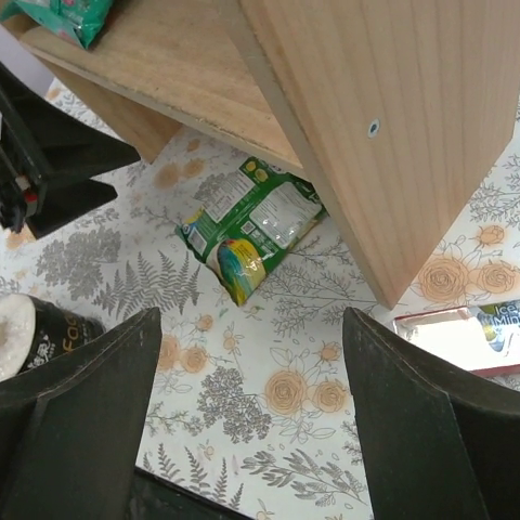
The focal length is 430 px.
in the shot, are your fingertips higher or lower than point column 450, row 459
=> Higher.
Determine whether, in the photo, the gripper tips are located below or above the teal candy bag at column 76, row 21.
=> Below.
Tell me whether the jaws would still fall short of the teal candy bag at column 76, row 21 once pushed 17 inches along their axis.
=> No.
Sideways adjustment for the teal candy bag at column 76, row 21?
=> Left by 5.6 inches.
